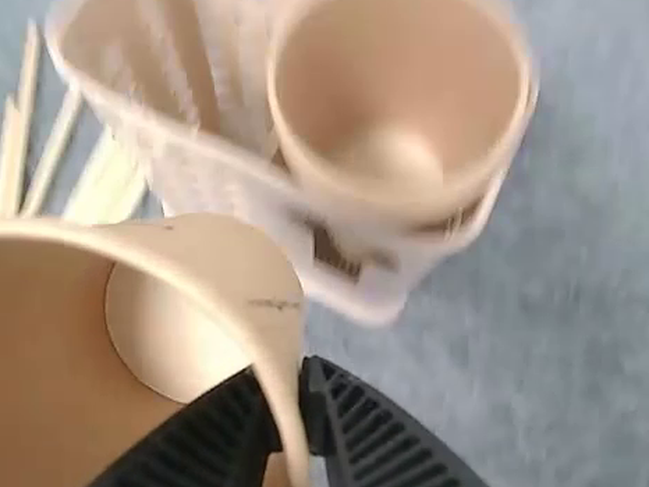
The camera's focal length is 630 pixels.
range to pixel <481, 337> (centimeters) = 34
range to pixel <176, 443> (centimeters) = 10
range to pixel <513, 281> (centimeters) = 35
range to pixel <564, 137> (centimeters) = 38
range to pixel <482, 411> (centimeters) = 33
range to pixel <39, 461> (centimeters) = 15
